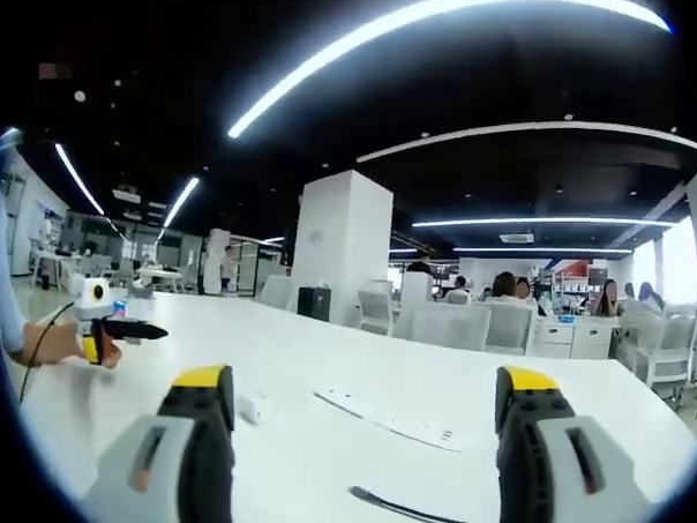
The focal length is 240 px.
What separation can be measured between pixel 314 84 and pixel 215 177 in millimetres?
2988

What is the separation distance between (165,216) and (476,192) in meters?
7.245

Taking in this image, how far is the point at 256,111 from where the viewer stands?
213.6cm

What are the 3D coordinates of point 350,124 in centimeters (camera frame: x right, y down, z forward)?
(0.0, -168.5, 264.9)

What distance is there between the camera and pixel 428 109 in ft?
7.187

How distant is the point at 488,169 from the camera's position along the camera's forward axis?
9.817 feet

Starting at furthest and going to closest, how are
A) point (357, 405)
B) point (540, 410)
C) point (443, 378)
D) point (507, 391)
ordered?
1. point (443, 378)
2. point (357, 405)
3. point (507, 391)
4. point (540, 410)

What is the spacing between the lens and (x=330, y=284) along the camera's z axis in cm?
308.6

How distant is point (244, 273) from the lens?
5.573m

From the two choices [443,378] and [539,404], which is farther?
[443,378]

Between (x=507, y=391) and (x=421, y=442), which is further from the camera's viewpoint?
(x=421, y=442)

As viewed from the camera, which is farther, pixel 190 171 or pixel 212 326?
pixel 190 171

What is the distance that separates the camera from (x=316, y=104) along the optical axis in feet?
7.671

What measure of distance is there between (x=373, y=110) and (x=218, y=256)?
515.3 cm

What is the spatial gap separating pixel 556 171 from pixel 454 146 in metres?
1.686

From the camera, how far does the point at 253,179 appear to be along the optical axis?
162.64 inches

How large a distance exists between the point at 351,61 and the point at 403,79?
1.755ft

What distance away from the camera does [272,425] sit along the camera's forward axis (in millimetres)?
283

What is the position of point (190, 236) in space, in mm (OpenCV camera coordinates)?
(-4203, -691, 5480)

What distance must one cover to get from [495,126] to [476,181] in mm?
1394

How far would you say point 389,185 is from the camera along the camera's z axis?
4018 mm

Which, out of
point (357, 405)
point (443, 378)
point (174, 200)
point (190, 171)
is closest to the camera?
point (357, 405)

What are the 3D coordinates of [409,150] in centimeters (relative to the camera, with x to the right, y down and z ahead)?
(82.0, -154.3, 305.4)
